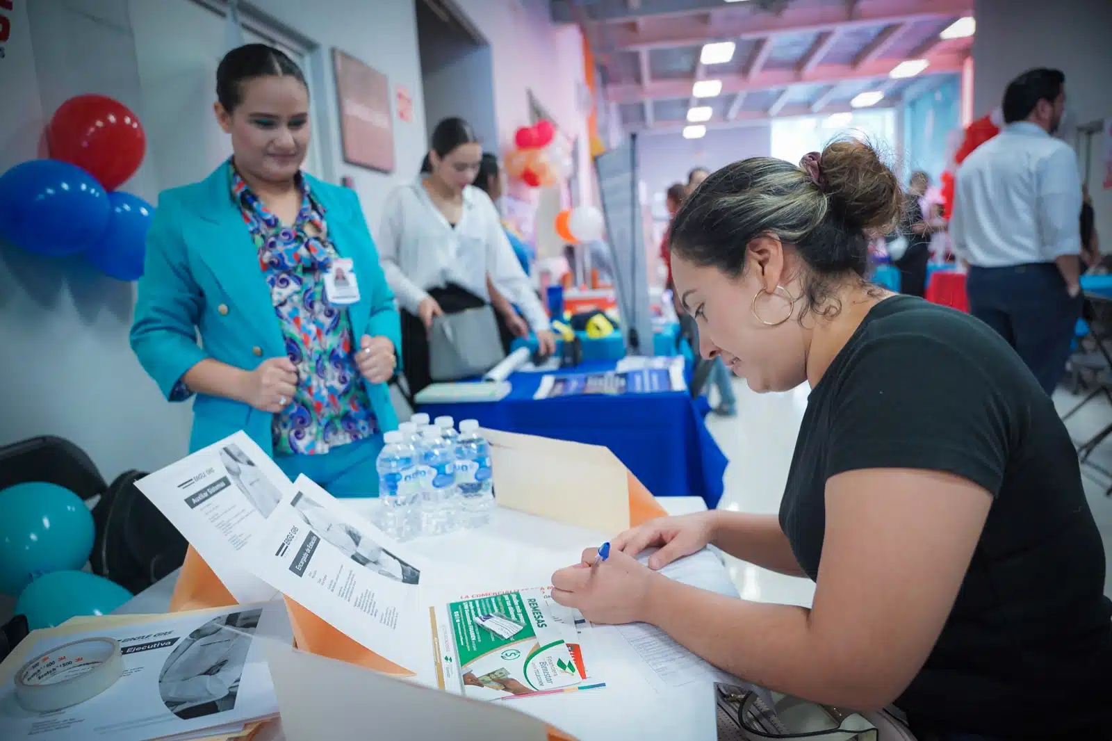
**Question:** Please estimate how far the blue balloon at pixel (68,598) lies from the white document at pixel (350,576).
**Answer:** 27.6 inches.

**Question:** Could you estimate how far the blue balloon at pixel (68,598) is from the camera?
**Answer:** 51.1 inches.

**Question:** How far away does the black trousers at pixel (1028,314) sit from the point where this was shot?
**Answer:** 106.6 inches.

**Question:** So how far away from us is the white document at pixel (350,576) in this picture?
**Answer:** 36.3 inches.

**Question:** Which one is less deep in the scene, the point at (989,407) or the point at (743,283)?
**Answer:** The point at (989,407).

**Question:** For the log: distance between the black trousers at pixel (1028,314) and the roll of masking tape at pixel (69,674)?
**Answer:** 115.2 inches.

